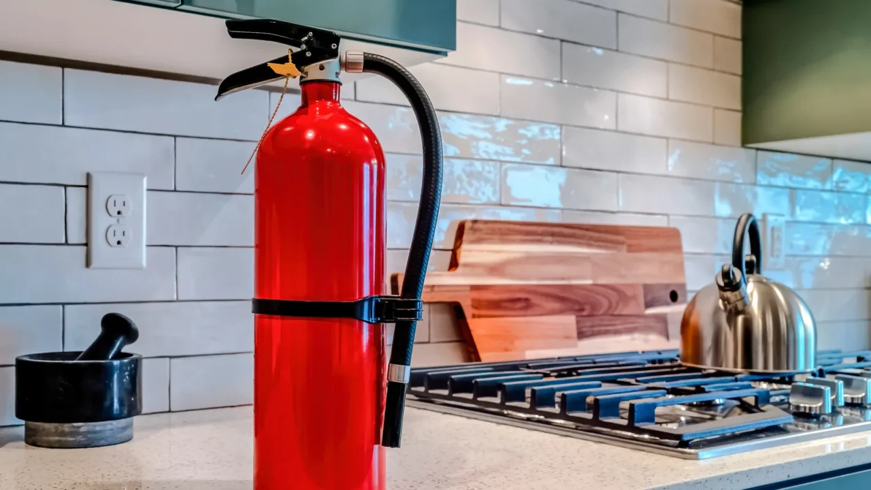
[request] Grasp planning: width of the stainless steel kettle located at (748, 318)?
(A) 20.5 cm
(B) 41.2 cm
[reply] (A) 20.5 cm
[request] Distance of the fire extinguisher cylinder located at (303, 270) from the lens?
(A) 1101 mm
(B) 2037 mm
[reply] (A) 1101 mm
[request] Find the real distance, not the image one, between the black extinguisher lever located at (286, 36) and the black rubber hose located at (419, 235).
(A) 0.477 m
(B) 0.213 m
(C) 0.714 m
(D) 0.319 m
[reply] (B) 0.213 m
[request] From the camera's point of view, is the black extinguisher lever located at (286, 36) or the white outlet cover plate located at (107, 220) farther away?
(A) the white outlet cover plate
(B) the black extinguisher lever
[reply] (A) the white outlet cover plate
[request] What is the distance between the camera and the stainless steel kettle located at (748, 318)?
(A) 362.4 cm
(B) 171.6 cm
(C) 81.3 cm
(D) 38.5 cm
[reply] (B) 171.6 cm
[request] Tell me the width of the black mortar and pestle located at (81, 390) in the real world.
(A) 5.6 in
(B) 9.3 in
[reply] (A) 5.6 in
